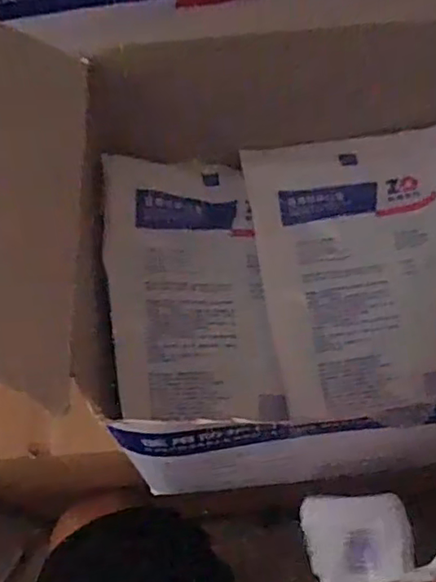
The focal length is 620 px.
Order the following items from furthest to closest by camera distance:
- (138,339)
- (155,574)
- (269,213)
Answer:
(155,574) > (269,213) > (138,339)

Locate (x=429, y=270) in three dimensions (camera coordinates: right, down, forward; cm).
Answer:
(12.8, -1.2, 36.8)

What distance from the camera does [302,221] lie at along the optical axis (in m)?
0.383

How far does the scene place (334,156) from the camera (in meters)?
0.403

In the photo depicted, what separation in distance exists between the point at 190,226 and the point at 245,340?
0.078 metres

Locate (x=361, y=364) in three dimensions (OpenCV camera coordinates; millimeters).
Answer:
(83, 43, 350)

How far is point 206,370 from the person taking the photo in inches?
13.72

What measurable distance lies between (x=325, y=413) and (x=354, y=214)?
0.125 metres

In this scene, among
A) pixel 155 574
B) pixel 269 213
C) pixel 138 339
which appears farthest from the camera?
pixel 155 574

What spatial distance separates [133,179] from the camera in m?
0.390

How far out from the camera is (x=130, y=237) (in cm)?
37.1

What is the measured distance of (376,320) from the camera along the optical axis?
357mm

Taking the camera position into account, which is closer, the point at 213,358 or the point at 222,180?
the point at 213,358

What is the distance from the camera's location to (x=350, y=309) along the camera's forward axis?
35.9cm

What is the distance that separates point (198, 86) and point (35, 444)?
0.257 meters

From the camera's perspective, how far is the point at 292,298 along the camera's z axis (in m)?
0.363

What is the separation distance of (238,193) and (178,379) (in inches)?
4.91

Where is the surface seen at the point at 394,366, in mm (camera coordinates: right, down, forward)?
(104, 44, 352)

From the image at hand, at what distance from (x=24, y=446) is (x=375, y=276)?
0.861 feet

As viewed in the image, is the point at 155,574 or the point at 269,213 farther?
the point at 155,574

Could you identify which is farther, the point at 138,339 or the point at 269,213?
the point at 269,213

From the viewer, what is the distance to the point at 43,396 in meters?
0.250

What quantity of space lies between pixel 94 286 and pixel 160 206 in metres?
0.067
